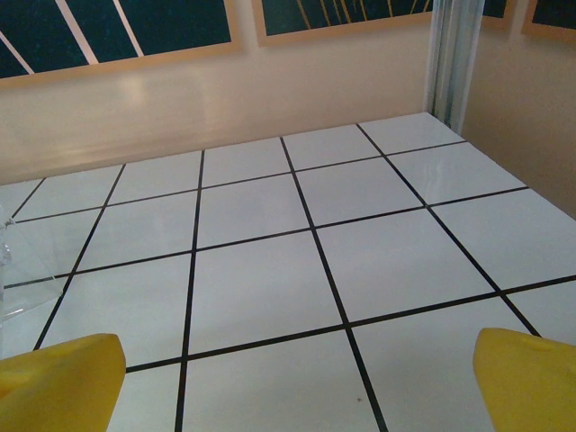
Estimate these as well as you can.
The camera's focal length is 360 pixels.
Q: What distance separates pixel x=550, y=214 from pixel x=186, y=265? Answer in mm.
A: 288 mm.
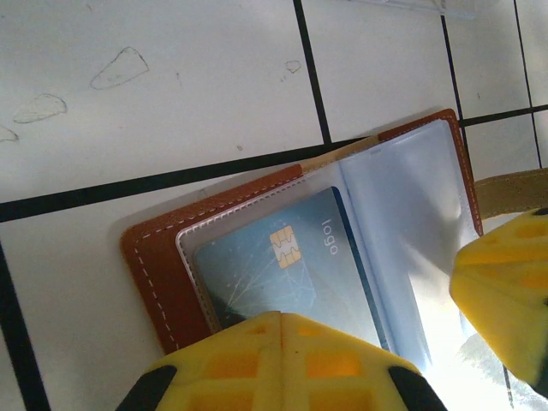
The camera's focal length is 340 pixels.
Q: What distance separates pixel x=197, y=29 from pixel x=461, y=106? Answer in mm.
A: 147 mm.
